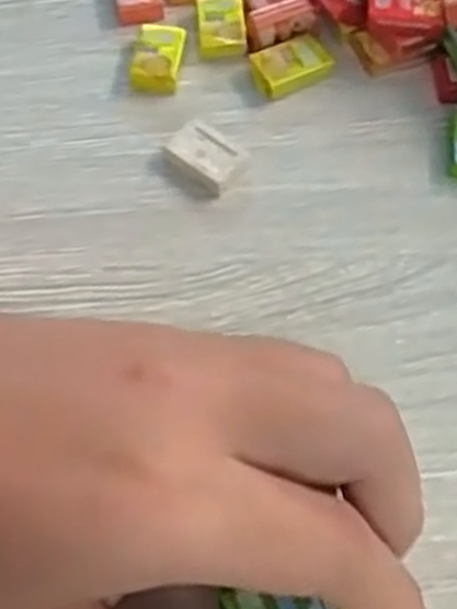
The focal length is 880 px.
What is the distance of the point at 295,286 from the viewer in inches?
10.62

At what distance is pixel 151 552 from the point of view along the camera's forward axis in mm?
179

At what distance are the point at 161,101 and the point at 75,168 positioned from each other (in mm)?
40

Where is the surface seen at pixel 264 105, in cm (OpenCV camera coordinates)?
(1.3, -6.9, 30.0)

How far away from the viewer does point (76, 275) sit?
0.272m

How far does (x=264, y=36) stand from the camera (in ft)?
0.994

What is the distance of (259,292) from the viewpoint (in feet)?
0.881

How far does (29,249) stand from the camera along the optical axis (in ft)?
0.908

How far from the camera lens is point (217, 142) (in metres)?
0.286

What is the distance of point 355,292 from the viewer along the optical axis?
0.882 feet

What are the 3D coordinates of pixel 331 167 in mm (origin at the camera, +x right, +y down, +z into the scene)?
(34, -46, 289)

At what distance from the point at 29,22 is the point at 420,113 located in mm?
151

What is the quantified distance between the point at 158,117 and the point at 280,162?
46 millimetres

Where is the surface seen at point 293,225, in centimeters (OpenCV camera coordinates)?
(2.0, -2.6, 27.9)

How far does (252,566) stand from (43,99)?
185mm

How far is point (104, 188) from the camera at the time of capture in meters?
0.287
